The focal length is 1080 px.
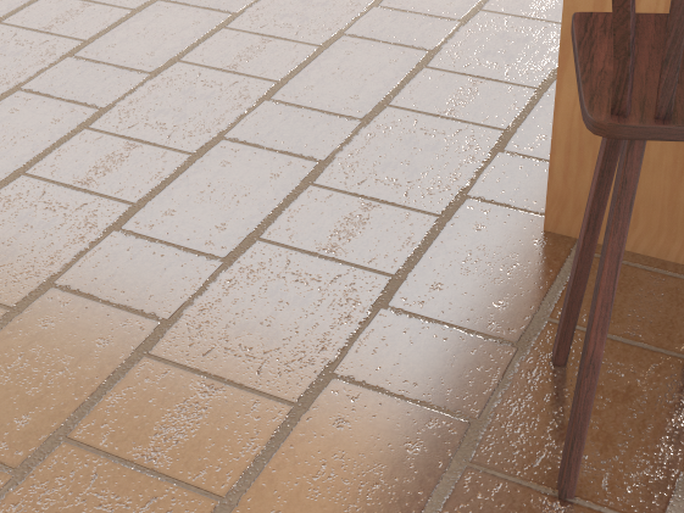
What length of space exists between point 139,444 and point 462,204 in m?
1.18

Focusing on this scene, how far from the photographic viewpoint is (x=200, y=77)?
12.2 ft

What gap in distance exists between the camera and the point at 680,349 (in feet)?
8.25

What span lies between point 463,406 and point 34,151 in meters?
1.69

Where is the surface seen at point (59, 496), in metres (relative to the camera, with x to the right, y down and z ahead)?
(-0.58, 0.49, 2.23)

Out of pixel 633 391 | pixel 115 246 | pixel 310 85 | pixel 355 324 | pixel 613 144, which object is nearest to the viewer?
pixel 613 144

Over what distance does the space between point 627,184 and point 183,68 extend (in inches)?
89.8

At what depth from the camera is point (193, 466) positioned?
2.28 metres

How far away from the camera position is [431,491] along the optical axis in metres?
2.20

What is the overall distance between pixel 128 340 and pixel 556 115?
3.92ft

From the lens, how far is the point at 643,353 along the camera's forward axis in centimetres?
250

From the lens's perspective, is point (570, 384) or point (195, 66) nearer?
point (570, 384)

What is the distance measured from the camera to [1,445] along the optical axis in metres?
2.36

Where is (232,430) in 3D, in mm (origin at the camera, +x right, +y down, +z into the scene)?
(-239, 380, 2362)

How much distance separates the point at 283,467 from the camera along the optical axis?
2.27m

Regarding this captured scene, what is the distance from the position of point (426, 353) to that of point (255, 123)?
1.22 meters

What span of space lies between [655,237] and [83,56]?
2.17m

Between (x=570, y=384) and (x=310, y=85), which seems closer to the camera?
(x=570, y=384)

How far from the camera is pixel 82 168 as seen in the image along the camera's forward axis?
3271mm

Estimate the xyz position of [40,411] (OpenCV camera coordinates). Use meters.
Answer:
(-0.67, 0.35, 2.44)

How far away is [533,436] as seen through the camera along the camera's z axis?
2309 mm

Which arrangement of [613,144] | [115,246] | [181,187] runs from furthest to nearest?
[181,187] → [115,246] → [613,144]

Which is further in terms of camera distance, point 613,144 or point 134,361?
point 134,361
